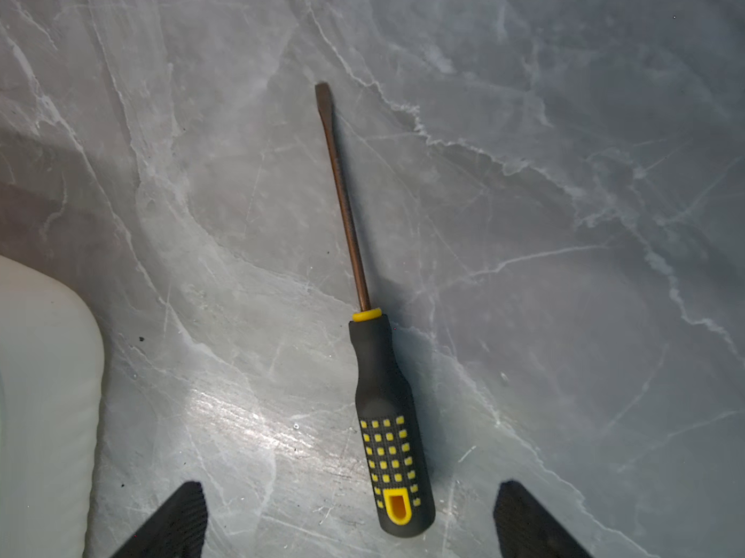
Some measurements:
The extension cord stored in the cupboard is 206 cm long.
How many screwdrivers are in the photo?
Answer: There is one screwdriver.
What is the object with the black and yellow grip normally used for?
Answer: Turning screws
What direction, left or right, puts the gripper in line with the handle at (389, 417)? Reply in plain English.
Answer: Easy: right.
The handle at (389, 417): how far in front of the fingers, along the direction the hand points? Reply in plain English.
Answer: 0.052m ahead.
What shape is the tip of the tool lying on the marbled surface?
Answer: Flat, like a blade
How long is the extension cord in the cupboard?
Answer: The extension cord is 206 cm long.
